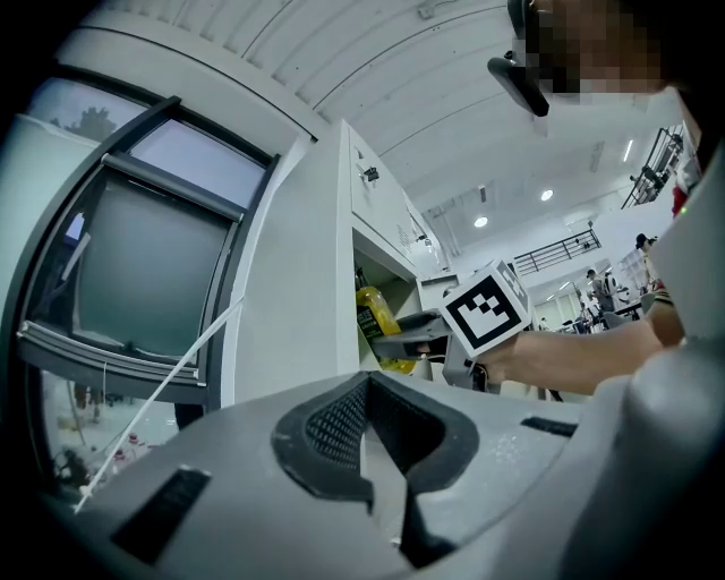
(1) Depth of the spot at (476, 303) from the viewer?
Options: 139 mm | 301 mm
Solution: 139 mm
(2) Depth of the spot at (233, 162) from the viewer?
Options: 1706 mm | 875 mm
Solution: 875 mm
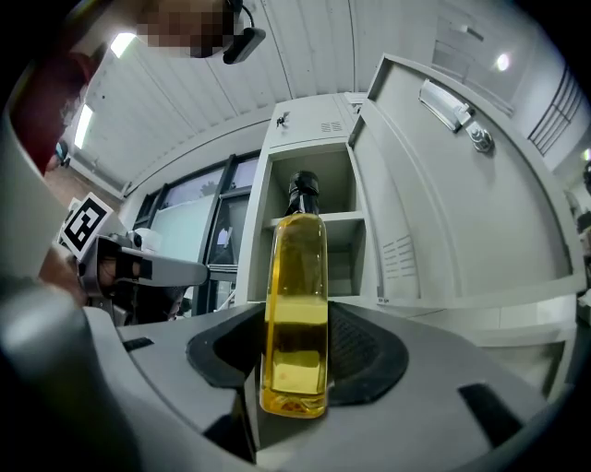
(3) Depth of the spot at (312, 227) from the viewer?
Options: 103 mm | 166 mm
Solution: 103 mm
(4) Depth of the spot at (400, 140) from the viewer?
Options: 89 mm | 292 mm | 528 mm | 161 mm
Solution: 161 mm
